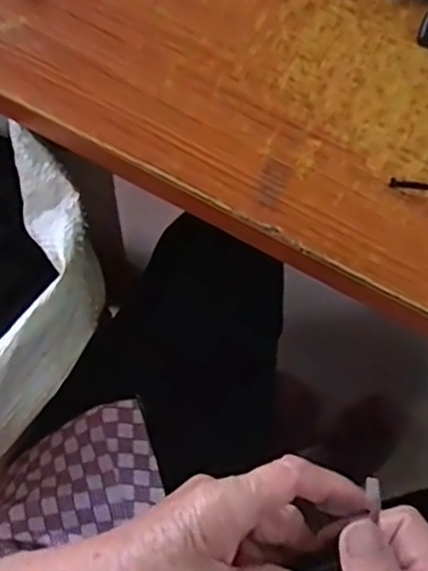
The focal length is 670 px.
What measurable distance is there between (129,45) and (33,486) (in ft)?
0.95

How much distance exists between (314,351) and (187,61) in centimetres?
60.5

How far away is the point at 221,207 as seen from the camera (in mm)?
388

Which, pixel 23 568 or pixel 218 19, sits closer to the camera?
pixel 23 568

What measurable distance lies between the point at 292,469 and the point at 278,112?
0.21 meters

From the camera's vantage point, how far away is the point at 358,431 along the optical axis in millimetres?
918

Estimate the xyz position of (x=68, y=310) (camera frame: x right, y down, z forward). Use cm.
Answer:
(-9.1, 1.6, 40.9)

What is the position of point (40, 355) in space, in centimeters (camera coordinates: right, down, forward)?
(-10.9, 4.4, 40.9)

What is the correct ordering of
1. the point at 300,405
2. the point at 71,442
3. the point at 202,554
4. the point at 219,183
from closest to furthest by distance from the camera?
1. the point at 202,554
2. the point at 219,183
3. the point at 71,442
4. the point at 300,405

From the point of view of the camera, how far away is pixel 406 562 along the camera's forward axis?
12.26 inches

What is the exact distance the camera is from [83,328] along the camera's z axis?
439 millimetres

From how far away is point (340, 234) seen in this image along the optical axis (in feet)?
1.28

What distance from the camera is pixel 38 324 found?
1.273 feet

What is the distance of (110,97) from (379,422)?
2.222ft

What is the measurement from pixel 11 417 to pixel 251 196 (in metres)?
0.21

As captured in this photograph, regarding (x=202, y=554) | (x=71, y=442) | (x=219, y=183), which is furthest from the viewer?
(x=71, y=442)

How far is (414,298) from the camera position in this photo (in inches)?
15.01

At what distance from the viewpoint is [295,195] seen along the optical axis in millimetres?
398

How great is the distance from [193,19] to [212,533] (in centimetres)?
30.9

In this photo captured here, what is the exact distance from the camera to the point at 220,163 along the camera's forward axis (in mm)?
400

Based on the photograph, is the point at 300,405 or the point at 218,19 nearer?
the point at 218,19

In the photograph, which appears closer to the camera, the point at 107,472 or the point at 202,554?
the point at 202,554

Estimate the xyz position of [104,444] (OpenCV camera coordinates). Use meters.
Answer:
(-0.073, 0.105, 0.437)
